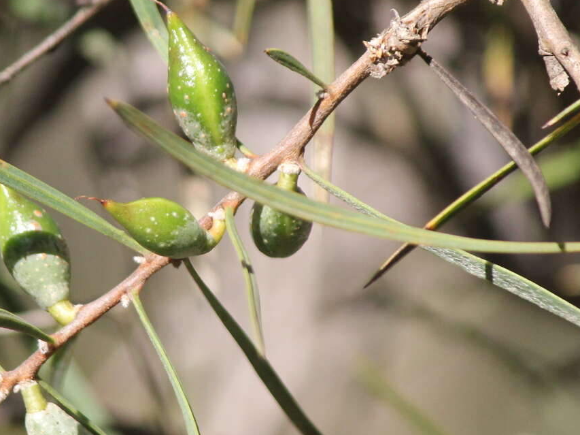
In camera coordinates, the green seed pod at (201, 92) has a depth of 0.125 m.
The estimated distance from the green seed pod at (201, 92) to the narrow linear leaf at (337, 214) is 0.023 m.
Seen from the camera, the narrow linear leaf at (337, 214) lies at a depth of 0.113 m.
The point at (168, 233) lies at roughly 0.116 m from the camera.
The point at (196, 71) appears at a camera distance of 0.125 m.
